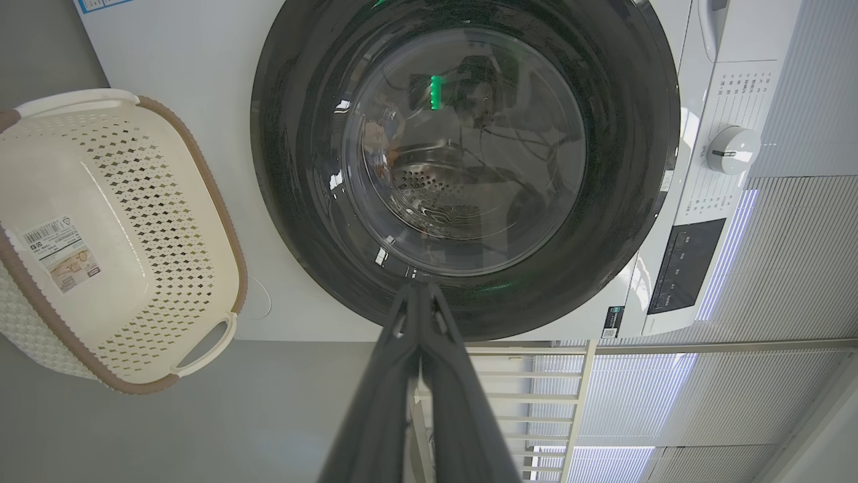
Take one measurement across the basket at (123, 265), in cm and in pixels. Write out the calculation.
Real size ~ 27.7 cm
Edge pixels: (123, 91), (123, 391)
Apparent size = 391 - 91 = 300 px
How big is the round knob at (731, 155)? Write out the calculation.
Real size ~ 5.0 cm
Edge pixels: (726, 173), (740, 127)
Apparent size = sqrt((740 - 726)**2 + (173 - 127)**2) = 48 px
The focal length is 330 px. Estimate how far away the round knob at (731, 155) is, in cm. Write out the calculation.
Distance from the camera = focal length * real size / apparent size = 330 * 5.0 / 48 = 34.4 cm
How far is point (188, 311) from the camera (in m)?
0.421
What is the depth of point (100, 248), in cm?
38.5
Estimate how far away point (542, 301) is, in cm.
41.0
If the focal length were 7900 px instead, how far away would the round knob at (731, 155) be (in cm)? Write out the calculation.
Distance from the camera = focal length * real size / apparent size = 7900 * 5.0 / 48 = 822.9 cm
